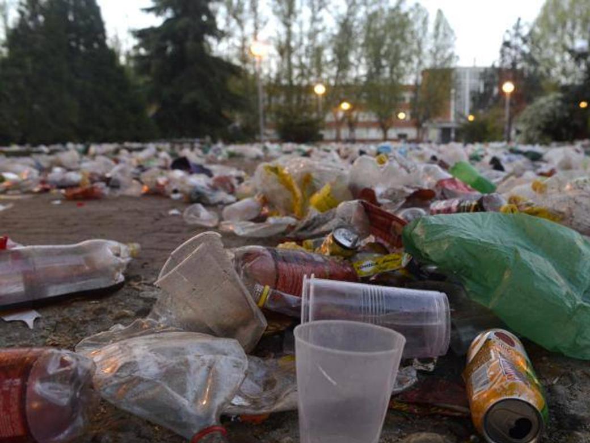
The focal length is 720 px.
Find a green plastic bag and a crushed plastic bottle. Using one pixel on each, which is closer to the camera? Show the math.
Green plastic bag: pixel (541, 281), depth ≈ 83.6 cm
Crushed plastic bottle: pixel (175, 382), depth ≈ 65.9 cm
Compare the depths: 65.9 < 83.6
Answer: crushed plastic bottle
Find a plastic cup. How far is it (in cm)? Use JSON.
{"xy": [343, 391], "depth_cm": 58.5}
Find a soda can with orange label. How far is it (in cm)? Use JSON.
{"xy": [504, 391], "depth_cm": 64.8}
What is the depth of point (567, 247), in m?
0.962
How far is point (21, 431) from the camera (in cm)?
59.0
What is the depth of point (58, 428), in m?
0.621
